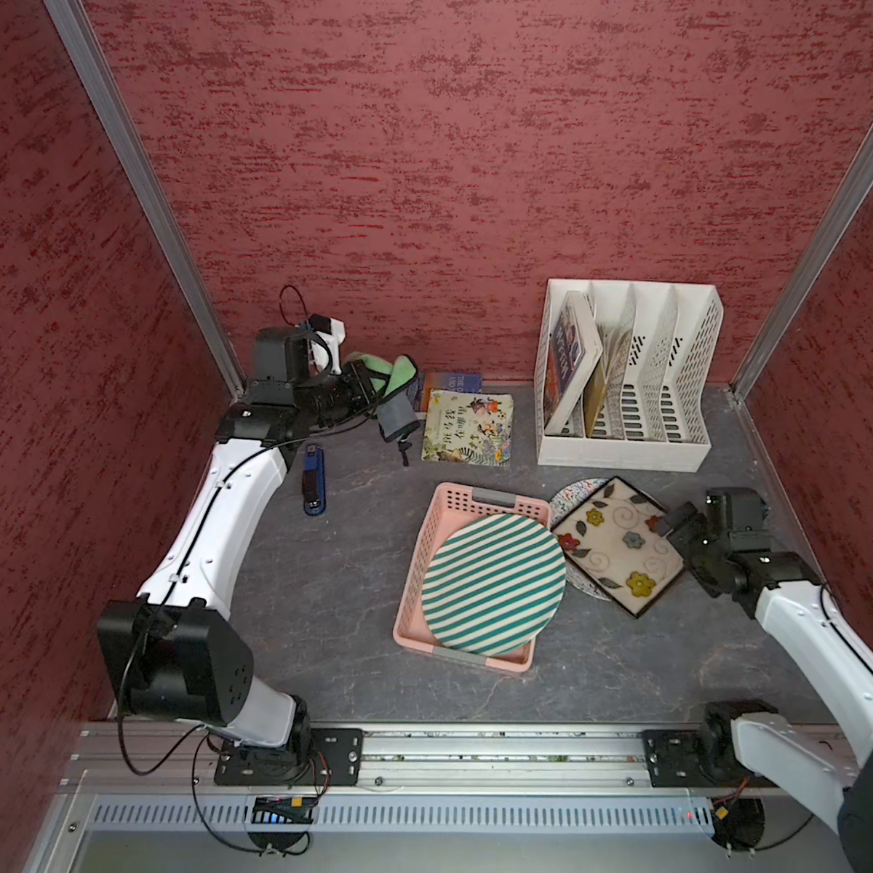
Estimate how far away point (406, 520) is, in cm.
100.8
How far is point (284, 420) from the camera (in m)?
0.56
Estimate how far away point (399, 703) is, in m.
0.80
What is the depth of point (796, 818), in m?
0.72
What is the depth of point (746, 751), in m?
0.62
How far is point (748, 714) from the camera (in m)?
0.66
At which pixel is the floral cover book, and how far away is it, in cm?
(463, 427), 112.9 cm
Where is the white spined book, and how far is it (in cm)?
(576, 350), 95.5 cm
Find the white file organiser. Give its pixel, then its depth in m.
(626, 375), 1.053 m
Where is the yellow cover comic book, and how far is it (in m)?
(607, 378), 0.920 m
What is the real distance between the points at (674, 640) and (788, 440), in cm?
52.3
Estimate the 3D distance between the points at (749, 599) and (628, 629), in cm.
32.8
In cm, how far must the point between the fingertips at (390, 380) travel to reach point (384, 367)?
2.2
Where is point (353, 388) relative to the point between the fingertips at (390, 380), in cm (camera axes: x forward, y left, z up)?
-9.4, 3.5, -1.9
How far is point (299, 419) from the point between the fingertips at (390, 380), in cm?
22.3
